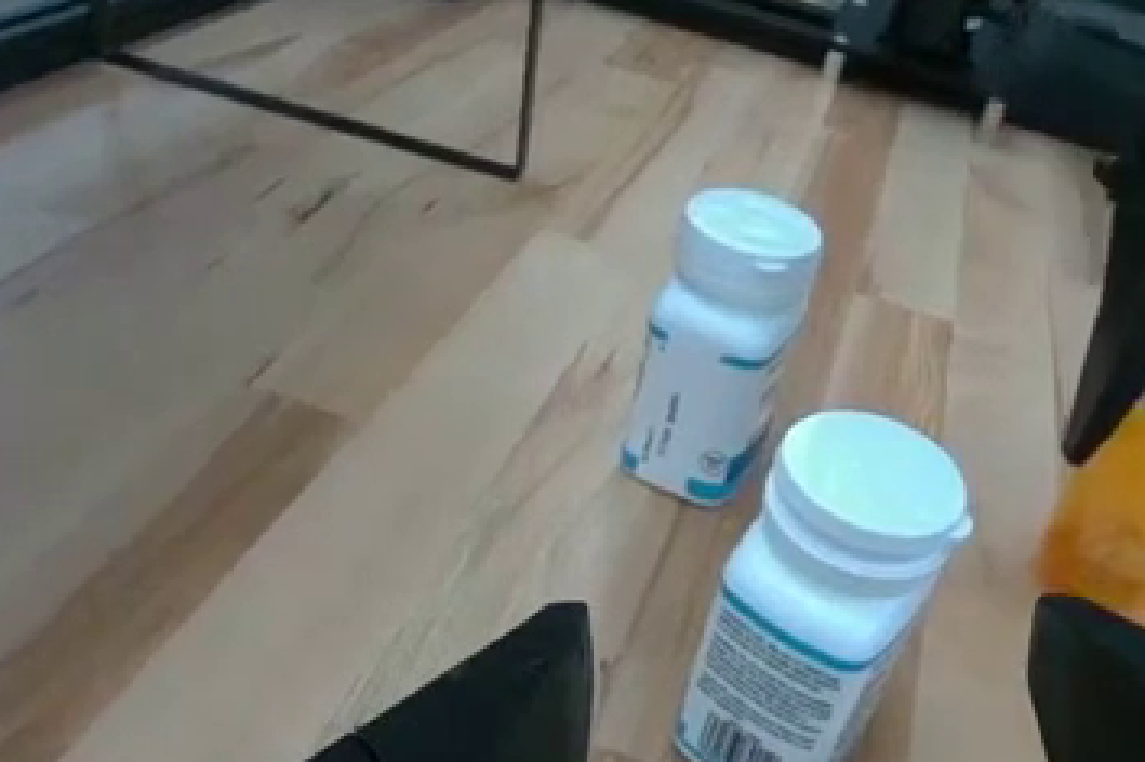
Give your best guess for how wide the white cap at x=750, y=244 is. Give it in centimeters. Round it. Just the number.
4
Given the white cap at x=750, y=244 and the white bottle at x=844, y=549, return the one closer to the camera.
white bottle
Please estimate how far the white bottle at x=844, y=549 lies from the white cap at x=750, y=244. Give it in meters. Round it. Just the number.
0.11
